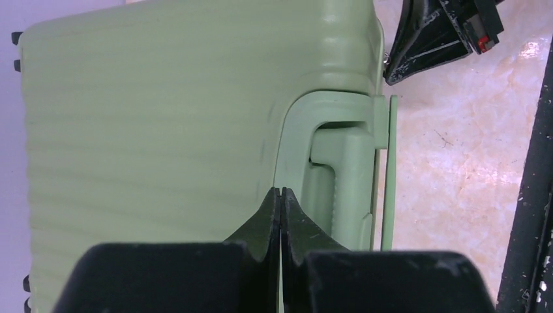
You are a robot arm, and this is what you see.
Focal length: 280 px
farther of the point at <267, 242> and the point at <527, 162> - The point at <527, 162>.
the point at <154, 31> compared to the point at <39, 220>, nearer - The point at <154, 31>.
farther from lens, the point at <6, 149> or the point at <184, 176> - The point at <6, 149>.
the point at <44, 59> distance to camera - 0.307 metres.
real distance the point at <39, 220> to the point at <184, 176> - 0.227 metres.
